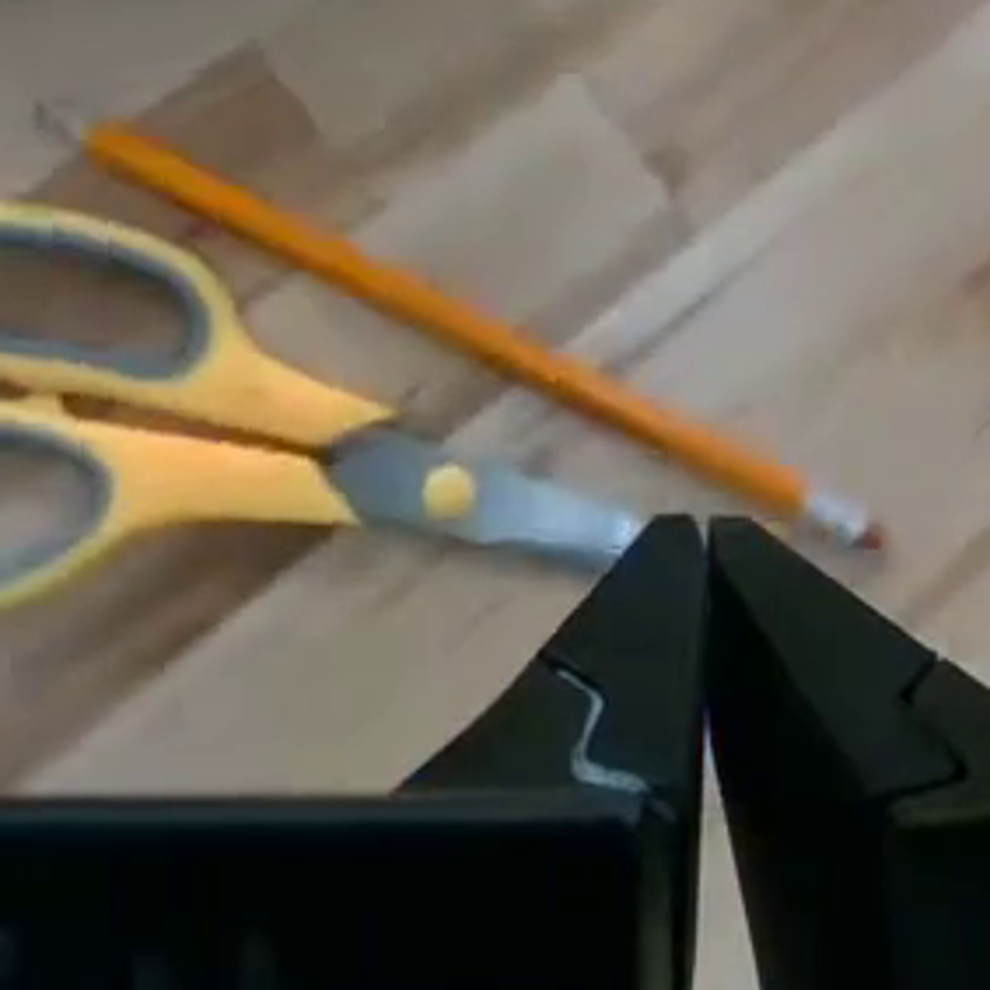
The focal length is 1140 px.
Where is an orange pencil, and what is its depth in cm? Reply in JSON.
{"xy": [134, 155], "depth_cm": 21.6}
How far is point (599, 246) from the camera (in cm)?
23.7
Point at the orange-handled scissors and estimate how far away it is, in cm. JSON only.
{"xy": [376, 474], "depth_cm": 21.8}
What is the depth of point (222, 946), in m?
0.035
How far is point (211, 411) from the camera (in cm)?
21.1
